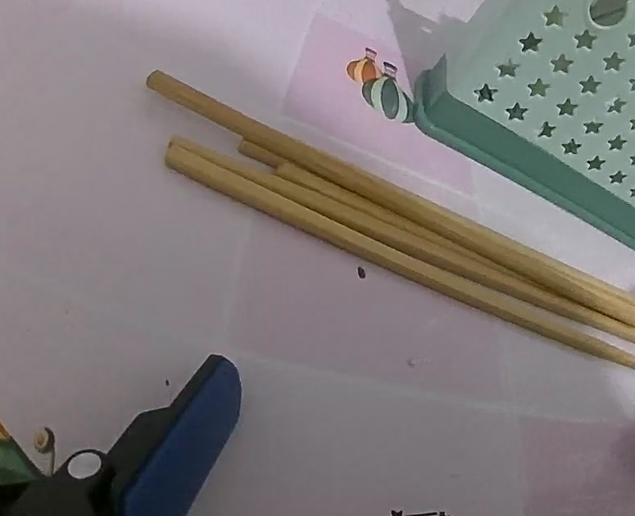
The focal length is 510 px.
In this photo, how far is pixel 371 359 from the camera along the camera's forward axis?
149 millimetres

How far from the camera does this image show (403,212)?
18.3 centimetres

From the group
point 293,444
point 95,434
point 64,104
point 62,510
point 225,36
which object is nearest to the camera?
point 62,510

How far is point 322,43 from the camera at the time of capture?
0.773 feet

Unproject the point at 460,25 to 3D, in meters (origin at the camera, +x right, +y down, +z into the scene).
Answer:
(0.100, -0.174, 0.336)

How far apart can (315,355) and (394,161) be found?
0.10m

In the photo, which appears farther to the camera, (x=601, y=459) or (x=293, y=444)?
(x=601, y=459)

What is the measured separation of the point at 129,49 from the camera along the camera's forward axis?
173mm

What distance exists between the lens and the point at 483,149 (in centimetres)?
23.5

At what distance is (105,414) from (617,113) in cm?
23.9

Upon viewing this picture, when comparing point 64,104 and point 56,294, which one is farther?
point 64,104

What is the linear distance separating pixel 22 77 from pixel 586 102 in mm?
237

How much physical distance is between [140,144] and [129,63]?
0.134 ft

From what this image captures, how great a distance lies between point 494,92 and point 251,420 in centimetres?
17.5

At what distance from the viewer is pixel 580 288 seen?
0.20 metres

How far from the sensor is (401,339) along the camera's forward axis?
15.8 cm

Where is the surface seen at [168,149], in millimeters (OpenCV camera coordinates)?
(-49, -33, 154)

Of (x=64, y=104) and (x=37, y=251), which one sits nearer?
(x=37, y=251)

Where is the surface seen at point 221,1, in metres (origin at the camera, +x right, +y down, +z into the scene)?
(-0.052, -0.119, 0.217)

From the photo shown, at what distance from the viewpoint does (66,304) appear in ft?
0.39

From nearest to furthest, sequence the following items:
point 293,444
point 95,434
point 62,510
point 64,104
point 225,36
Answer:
point 62,510
point 95,434
point 293,444
point 64,104
point 225,36

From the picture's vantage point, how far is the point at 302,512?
0.375ft

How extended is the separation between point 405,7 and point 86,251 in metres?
0.28
